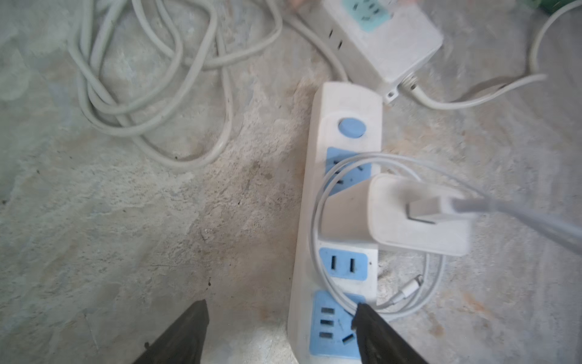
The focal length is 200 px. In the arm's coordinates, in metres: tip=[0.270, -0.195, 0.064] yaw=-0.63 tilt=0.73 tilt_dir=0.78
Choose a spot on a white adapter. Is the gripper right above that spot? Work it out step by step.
White adapter: pixel (366, 214)
Spot straight below the gripper: (268, 288)
Error right in the image ≈ 0.028 m
Error up in the image ≈ 0.038 m
Image right, in the arm's axes = (cos(yaw), sin(yaw)) = (cos(-0.63), sin(-0.63)) = (0.808, -0.589)
Image up, in the arm's axes = (-sin(yaw), cos(yaw)) = (0.589, 0.808)
Move = error right × image right + error up × image up = 0.028 × (0.808, -0.589) + 0.038 × (0.589, 0.808) = (0.045, 0.014) m
Target = tip + move = (0.270, -0.195) + (0.045, 0.014) = (0.315, -0.181) m
Length of the move = √(0.045² + 0.014²) = 0.047 m
Lined up (within 0.02 m)? 0.047 ≥ 0.02, so no
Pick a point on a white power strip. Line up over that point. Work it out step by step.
White power strip: pixel (346, 111)
Spot straight below the gripper: (268, 288)
Error right in the image ≈ 0.054 m
Error up in the image ≈ 0.119 m
Image right, in the arm's axes = (cos(yaw), sin(yaw)) = (cos(-0.63), sin(-0.63)) = (0.808, -0.589)
Image up, in the arm's axes = (-sin(yaw), cos(yaw)) = (0.589, 0.808)
Move = error right × image right + error up × image up = 0.054 × (0.808, -0.589) + 0.119 × (0.589, 0.808) = (0.114, 0.064) m
Target = tip + move = (0.270, -0.195) + (0.114, 0.064) = (0.384, -0.131) m
Length of the move = √(0.114² + 0.064²) = 0.131 m
Lined up before moving (within 0.02 m)? 0.131 ≥ 0.02, so no
